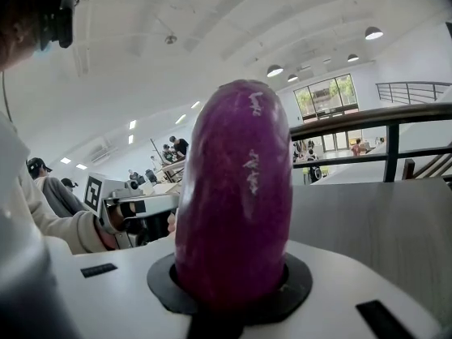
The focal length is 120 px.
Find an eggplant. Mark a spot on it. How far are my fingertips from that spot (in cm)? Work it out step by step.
Where the fingertips would meet: pixel (226, 226), depth ~ 10.7 cm
Eggplant: pixel (234, 192), depth ~ 5.6 cm
Ahead = object depth - fingertip depth = 5.6 - 10.7 = -5.1 cm
Right of the fingertips ~ 0.7 cm
Down from the fingertips ~ -4.2 cm
Total distance = sqrt(ahead**2 + right**2 + down**2) = sqrt((-5.1)**2 + 0.7**2 + (-4.2)**2) = 6.6 cm
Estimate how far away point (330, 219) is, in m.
0.336
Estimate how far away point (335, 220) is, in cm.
31.9
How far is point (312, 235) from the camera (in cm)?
31.9
